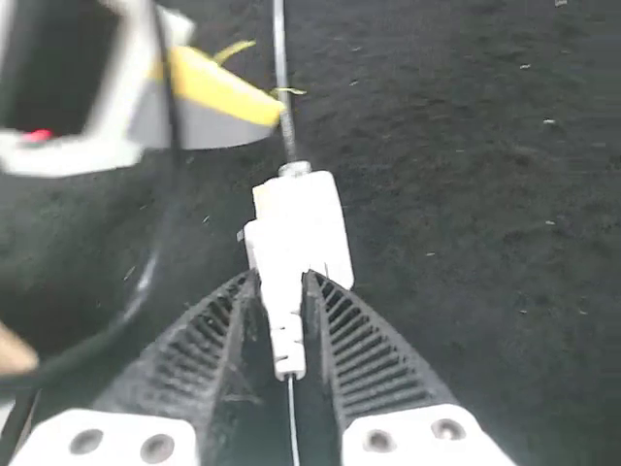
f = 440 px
**Question:** Depth reading at the surface at [614, 296] (cm)? Digits only.
**Answer:** 17.9

**Question:** Distance from camera to the surface at [181, 450]: does it exceed 4 cm?
**Answer:** yes

**Question:** Now find how far the surface at [259, 111] is from the surface at [614, 296]. I need it in cm. Digits only.
**Answer:** 16.1

**Question:** Tell me the distance from the camera to the surface at [440, 329]. I need it in cm. Digits only.
**Answer:** 17.8

**Question:** Estimate, in the real 3D scene, the distance from the surface at [245, 29] to the surface at [586, 307]. I need it in cm. Digits only.
**Answer:** 19.1

**Question:** Along the viewing direction, how far away is the surface at [245, 29] (cm)? Digits only.
**Answer:** 20.8

**Question:** Can you tell me which is farther away, the surface at [586, 307] or the surface at [259, 111]?
**Answer:** surface at [586, 307]

